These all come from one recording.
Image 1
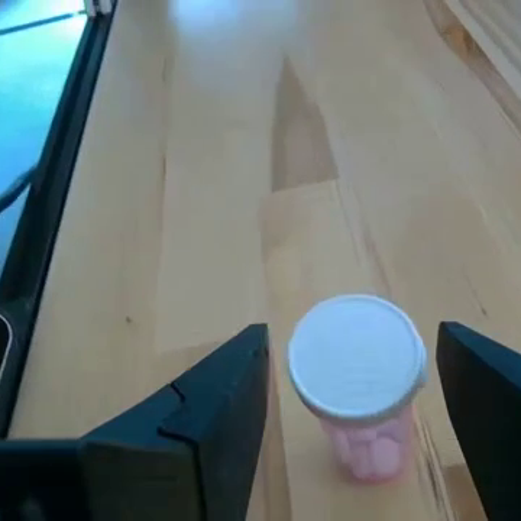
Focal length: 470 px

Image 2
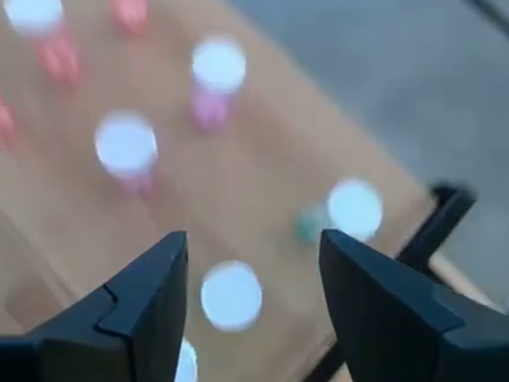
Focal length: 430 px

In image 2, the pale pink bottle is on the left.
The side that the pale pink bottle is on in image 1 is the right.
